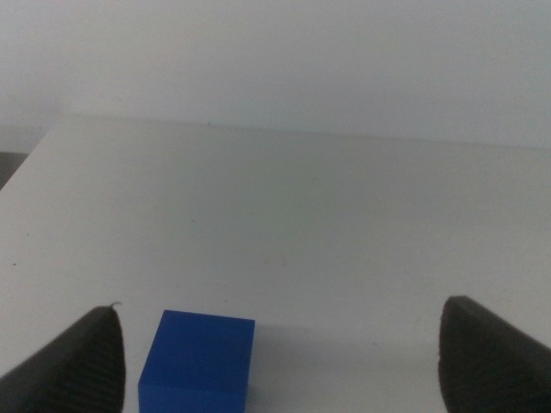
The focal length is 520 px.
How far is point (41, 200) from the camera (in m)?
0.458
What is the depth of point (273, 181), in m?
0.517
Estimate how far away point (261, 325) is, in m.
0.352
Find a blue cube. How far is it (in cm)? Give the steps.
Pixel: (196, 361)
Opposite edges: (146, 360), (248, 372)
Apparent span = sqrt((248 - 146)^2 + (372 - 360)^2) = 103 px
Physical span: about 5.0 cm
Depth = focal length * physical span / apparent span = 520 * 5.0 / 103 = 25.2 cm
